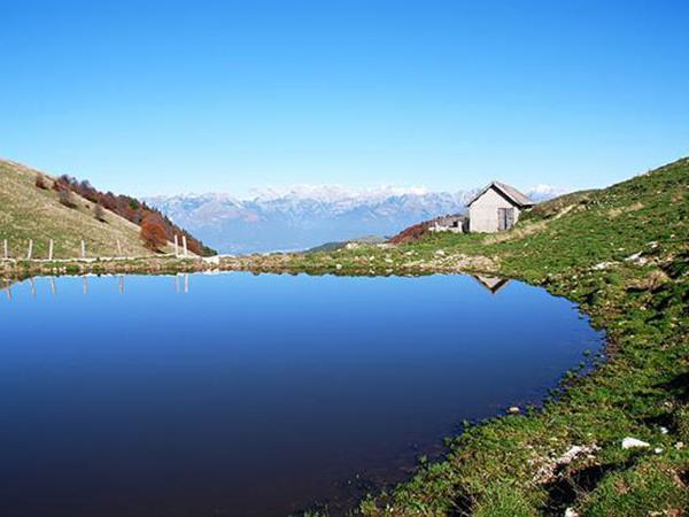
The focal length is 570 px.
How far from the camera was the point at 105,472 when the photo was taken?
1298 cm

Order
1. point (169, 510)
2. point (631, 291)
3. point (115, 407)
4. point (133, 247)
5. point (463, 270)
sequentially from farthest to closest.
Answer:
point (133, 247)
point (463, 270)
point (631, 291)
point (115, 407)
point (169, 510)

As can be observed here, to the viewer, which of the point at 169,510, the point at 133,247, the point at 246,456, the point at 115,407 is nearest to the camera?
the point at 169,510

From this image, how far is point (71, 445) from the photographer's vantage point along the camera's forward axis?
14.5 meters

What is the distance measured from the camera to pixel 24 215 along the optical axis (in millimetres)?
75438

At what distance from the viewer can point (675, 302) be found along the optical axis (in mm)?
23938

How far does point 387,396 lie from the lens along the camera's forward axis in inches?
703

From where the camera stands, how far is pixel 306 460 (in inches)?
527

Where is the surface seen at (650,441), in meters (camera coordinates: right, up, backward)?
(6.69, -4.00, -12.37)

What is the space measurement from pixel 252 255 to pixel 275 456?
46.5 metres

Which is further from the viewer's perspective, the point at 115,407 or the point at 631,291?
the point at 631,291

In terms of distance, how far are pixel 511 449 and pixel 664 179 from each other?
190 feet

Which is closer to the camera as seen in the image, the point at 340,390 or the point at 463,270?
the point at 340,390

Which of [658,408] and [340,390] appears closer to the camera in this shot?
[658,408]

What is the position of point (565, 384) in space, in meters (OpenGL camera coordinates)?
(7.10, -4.04, -18.17)

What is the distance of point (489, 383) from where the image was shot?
18.8 m

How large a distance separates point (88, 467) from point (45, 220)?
72.5 metres

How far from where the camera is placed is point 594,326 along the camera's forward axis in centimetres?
2536

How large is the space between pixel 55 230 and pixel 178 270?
2922cm

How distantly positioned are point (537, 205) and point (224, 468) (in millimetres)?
69229

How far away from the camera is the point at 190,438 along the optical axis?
14.8 meters

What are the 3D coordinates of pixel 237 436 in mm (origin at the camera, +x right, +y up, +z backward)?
(-2826, -4669, -14891)

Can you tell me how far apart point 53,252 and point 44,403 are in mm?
55348
